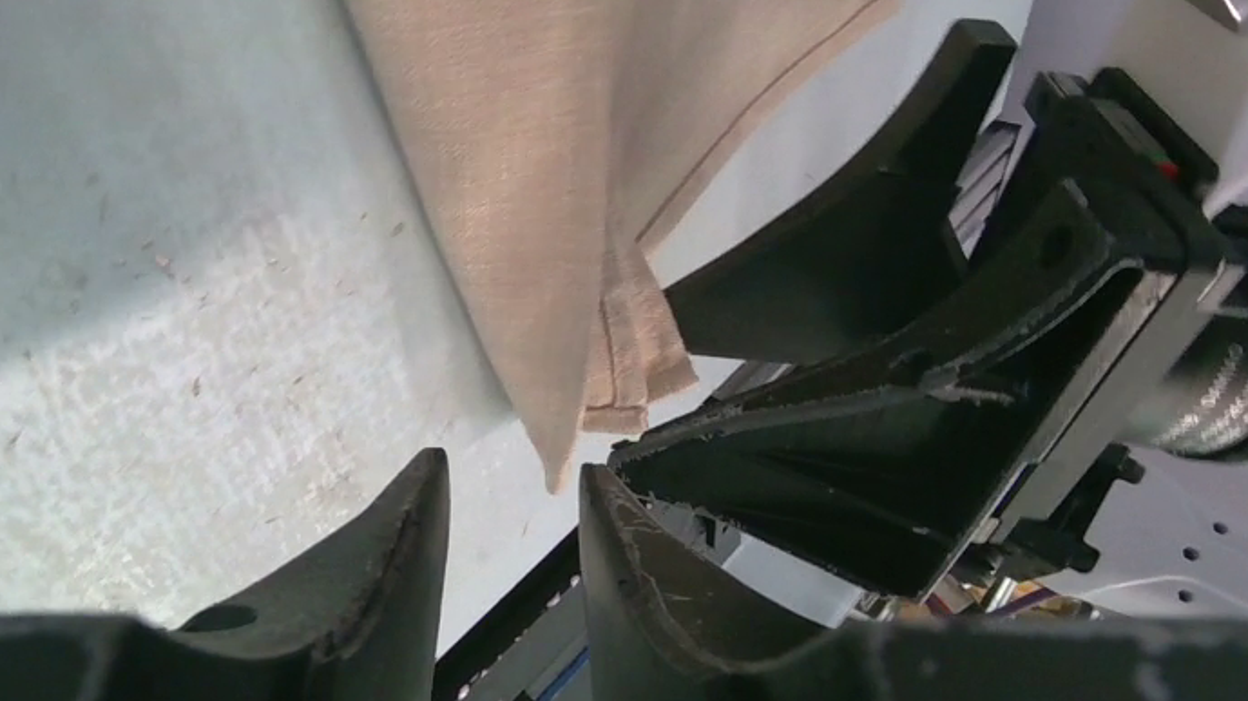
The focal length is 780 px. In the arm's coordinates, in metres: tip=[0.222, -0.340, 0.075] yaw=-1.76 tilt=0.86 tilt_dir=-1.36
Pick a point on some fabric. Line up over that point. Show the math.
Fabric: at (584, 66)
Going straight down, the gripper lands at: (312, 356)
Offset right in the picture ≈ 0.060 m
Offset up in the picture ≈ 0.061 m
Picture right, in the arm's axes = (cos(yaw), sin(yaw)) = (cos(-1.76), sin(-1.76)) = (-0.188, -0.982)
Picture up, in the arm's axes = (-sin(yaw), cos(yaw)) = (0.982, -0.188)
Move = offset right × picture right + offset up × picture up = 0.060 × (-0.188, -0.982) + 0.061 × (0.982, -0.188) = (0.049, -0.070) m
New position = tip + move = (0.222, -0.340) + (0.049, -0.070) = (0.271, -0.410) m
Distance to move = √(0.049² + (-0.070)²) = 0.085 m
Already lined up (within 0.02 m)? 0.085 ≥ 0.02, so no
